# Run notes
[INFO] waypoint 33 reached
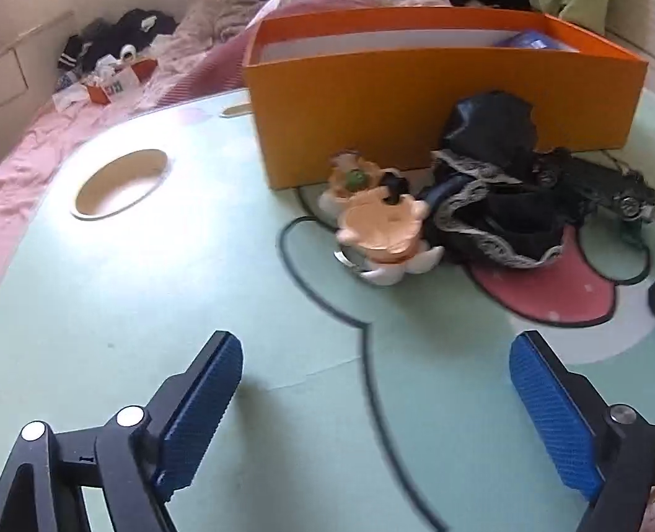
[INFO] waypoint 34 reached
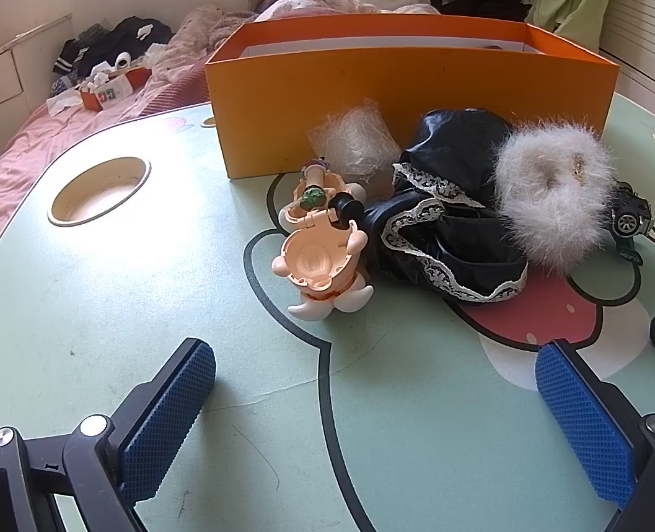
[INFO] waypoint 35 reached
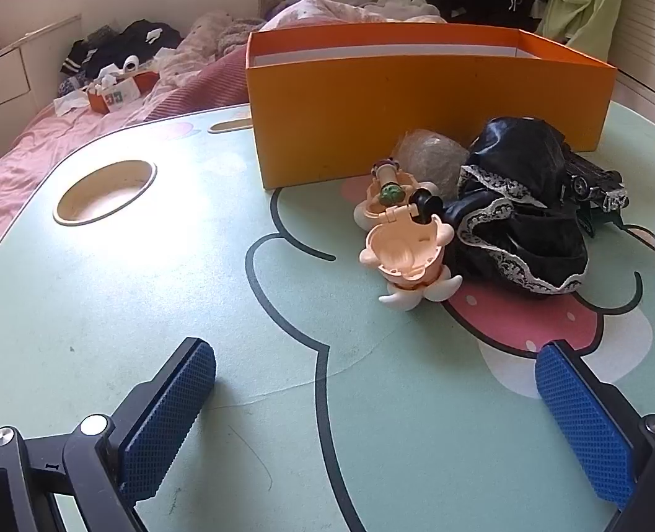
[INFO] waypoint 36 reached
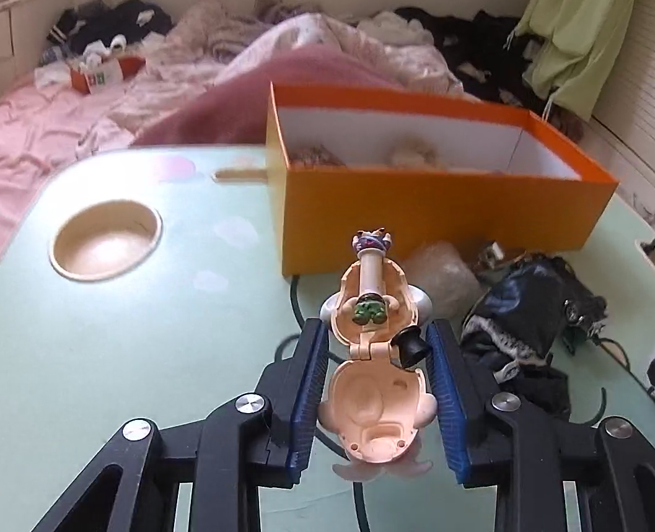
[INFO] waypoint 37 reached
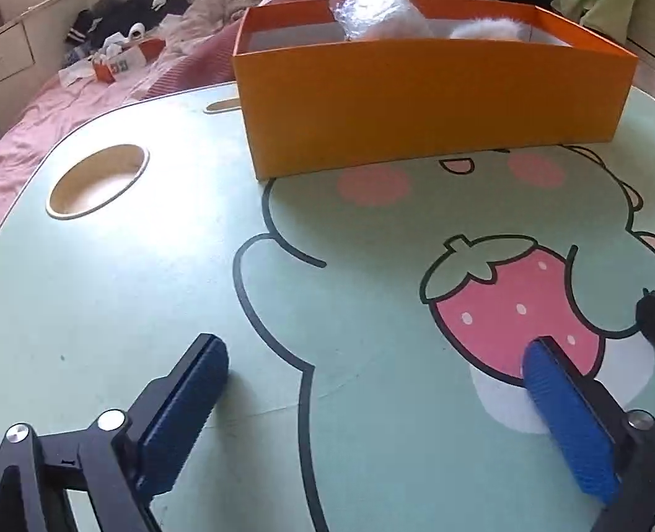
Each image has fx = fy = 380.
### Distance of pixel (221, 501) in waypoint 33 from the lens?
0.095 m, roughly.

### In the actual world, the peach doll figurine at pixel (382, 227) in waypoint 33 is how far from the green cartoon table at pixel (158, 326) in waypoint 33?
Approximately 0.095 m.

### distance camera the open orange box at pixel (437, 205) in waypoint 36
Depth: 0.189 m.

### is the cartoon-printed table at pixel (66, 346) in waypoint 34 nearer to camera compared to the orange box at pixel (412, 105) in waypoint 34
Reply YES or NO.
YES

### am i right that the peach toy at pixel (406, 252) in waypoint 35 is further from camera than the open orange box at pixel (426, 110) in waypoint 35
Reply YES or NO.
NO

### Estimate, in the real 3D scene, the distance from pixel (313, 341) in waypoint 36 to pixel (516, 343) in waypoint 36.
Roughly 0.090 m in a straight line.

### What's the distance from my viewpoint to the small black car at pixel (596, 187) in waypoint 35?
Roughly 0.142 m from the viewpoint.

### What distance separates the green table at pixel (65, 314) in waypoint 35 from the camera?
Somewhere near 0.141 m.

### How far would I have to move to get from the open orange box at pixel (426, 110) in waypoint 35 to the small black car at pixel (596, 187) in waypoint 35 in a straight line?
It's about 0.096 m.

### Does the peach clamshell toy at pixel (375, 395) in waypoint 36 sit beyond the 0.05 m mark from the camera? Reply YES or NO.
YES

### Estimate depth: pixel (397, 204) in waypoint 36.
Depth: 0.184 m.

